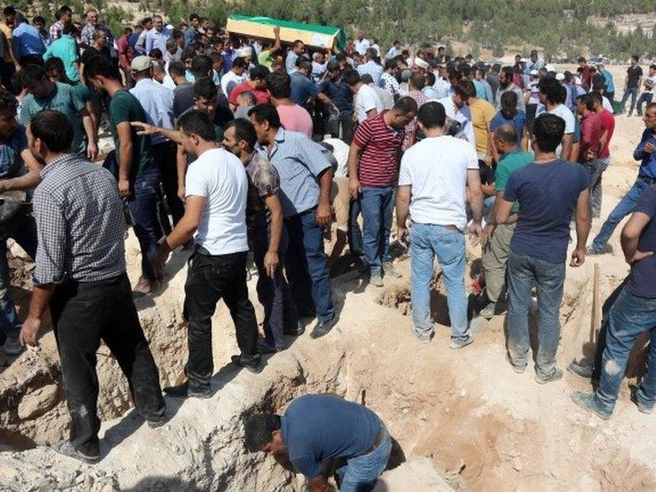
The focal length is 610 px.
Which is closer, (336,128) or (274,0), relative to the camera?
(336,128)

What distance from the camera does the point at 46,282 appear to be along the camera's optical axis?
132 inches

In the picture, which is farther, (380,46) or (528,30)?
(528,30)

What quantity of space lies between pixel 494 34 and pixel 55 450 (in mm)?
42777

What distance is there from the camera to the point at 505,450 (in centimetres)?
514

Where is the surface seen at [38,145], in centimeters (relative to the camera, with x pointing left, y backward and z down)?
(164, -339, -57)

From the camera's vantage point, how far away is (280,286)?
519 cm

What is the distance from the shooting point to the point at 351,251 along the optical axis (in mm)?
6756

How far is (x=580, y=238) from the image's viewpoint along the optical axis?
195 inches

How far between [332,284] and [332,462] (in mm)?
2263

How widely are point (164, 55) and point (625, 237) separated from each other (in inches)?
404

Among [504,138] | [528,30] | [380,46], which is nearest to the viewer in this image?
[504,138]

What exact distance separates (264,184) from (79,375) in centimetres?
188

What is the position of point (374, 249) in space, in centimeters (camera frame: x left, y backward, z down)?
(-48, -634, 4)

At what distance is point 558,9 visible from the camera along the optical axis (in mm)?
47844

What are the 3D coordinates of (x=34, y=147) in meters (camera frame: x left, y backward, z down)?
(1.68, -3.44, -0.57)

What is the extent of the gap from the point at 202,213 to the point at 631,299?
128 inches

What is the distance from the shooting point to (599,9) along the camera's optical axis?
1911 inches

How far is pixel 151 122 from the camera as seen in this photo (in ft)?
18.5

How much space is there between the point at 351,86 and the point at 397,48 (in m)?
9.33

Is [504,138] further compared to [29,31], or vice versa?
[29,31]

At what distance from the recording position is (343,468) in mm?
4692

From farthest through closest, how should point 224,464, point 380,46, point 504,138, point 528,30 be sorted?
point 528,30 > point 380,46 > point 504,138 > point 224,464
